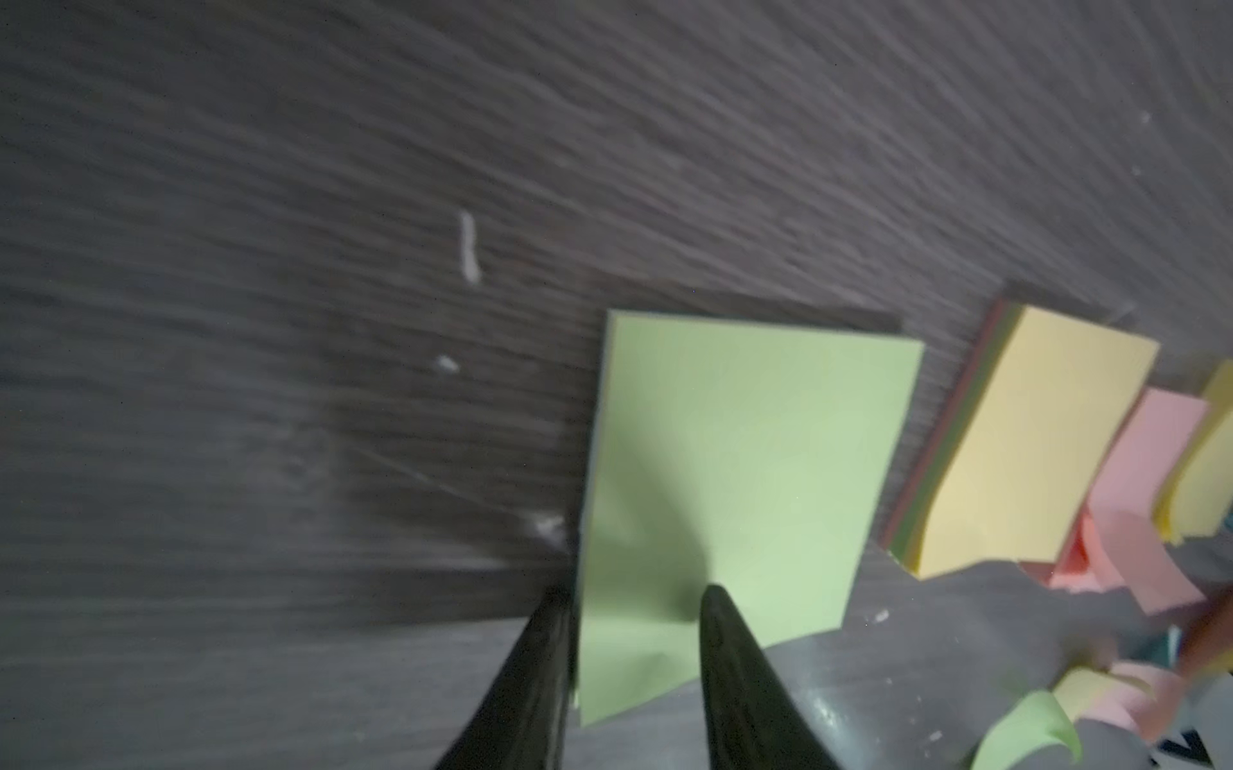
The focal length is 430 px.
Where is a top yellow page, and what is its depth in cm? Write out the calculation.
Position in the image: (1063, 389)
Edge pixels: (981, 561), (1094, 323)
Size in the image = √((1094 − 981)² + (561 − 323)²) = 263 px
Actual size ≈ 7.3 cm
Distance from the camera = focal length × actual size / size in the image = 430 × 7.3 / 263 = 11.9 cm
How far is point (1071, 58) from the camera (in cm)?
8.9
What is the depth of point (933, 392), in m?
0.115
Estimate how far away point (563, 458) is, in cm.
8.4
